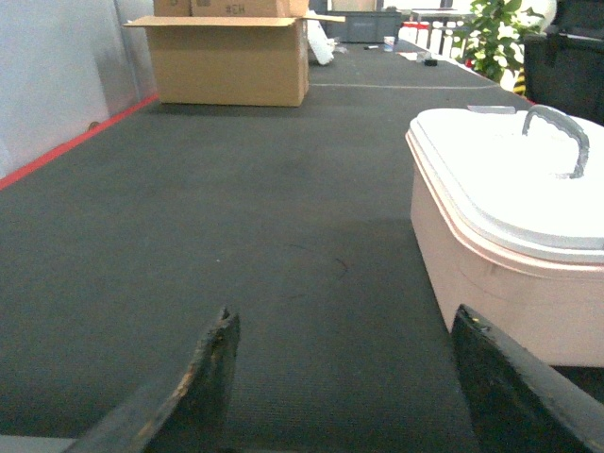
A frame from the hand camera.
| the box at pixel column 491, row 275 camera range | 29 cm. |
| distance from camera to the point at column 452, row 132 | 45 cm. |
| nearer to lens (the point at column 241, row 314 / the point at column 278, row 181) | The point at column 241, row 314. |
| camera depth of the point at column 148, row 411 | 6 cm. |
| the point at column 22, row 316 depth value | 42 cm. |
